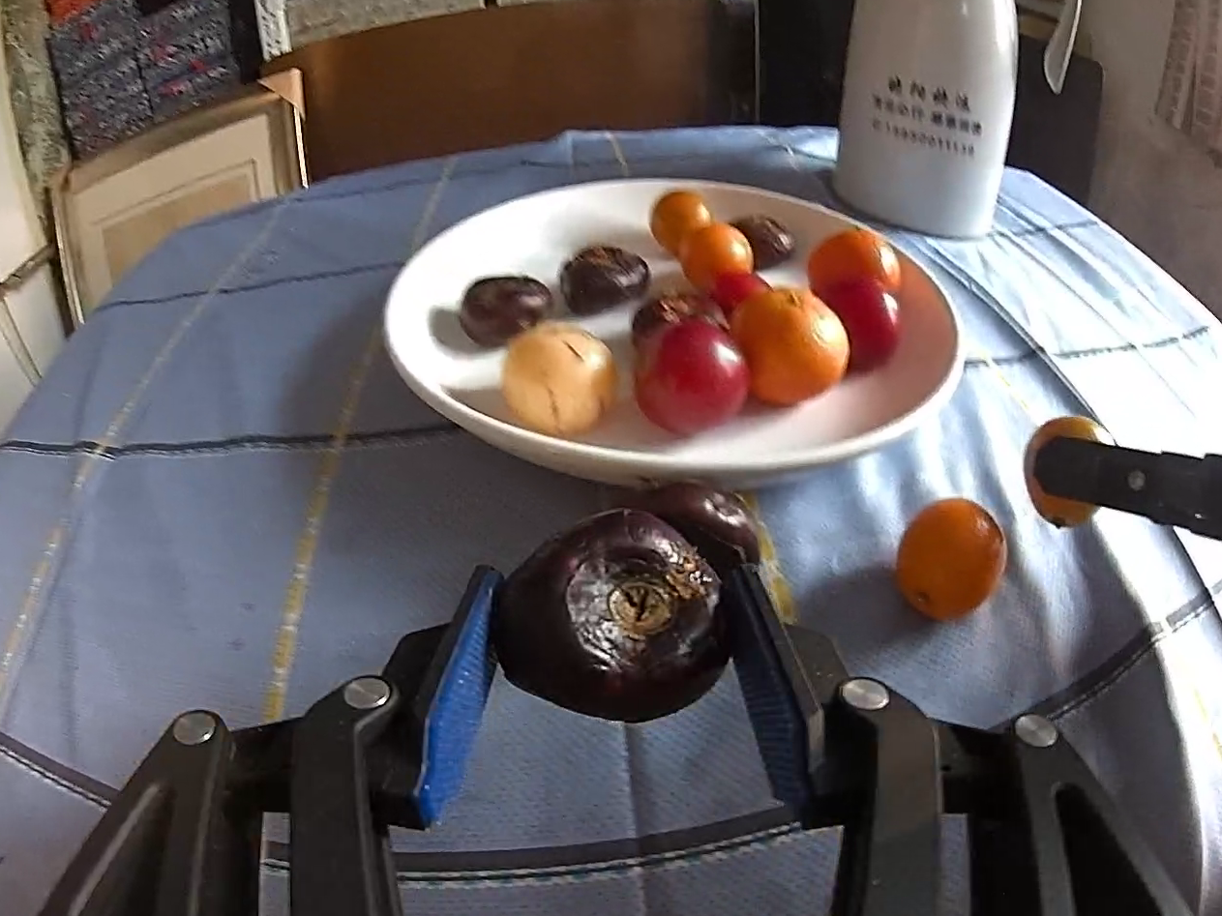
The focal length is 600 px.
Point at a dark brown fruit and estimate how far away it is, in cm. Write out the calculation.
Position in the image: (603, 620)
Edge pixels: (512, 682), (712, 569)
Apparent size = sqrt((712 - 512)^2 + (682 - 569)^2) = 230 px
Physical size: about 4.3 cm
Depth = focal length * physical size / apparent size = 600 * 4.3 / 230 = 11.2 cm
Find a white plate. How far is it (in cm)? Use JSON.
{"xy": [522, 236], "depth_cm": 32.3}
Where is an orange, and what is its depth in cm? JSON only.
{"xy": [952, 555], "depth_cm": 14.8}
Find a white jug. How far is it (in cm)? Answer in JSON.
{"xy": [937, 36], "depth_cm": 29.5}
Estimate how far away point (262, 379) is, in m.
0.268
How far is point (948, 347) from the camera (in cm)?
21.3
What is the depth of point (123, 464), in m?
0.222
